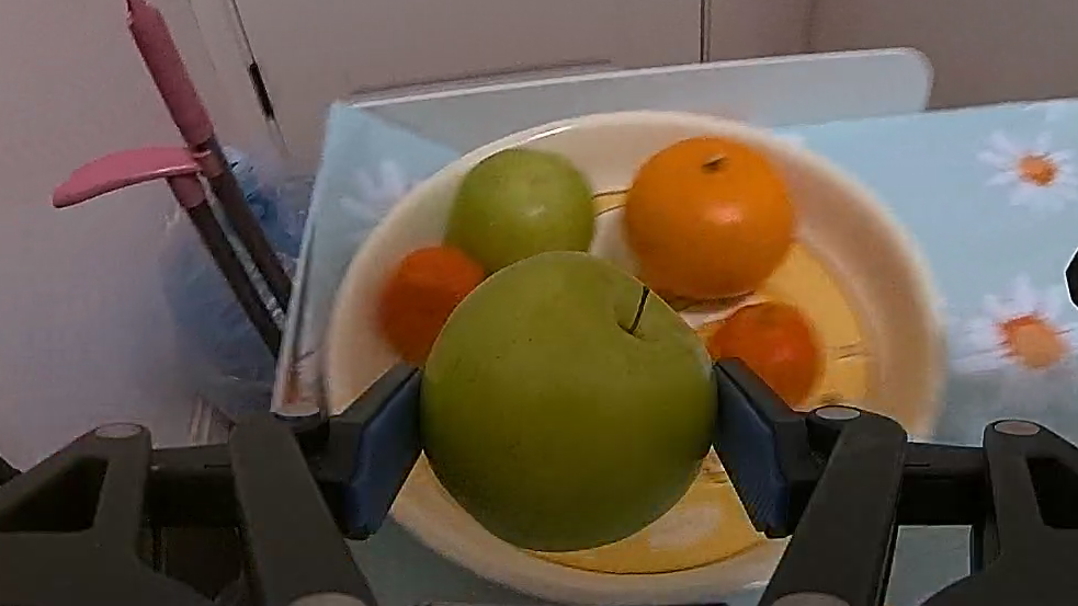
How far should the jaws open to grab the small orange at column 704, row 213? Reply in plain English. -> The estimated width of the small orange at column 704, row 213 is 0.060 m.
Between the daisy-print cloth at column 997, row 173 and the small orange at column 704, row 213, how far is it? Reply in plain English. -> The direct distance between the small orange at column 704, row 213 and the daisy-print cloth at column 997, row 173 works out to 0.169 m.
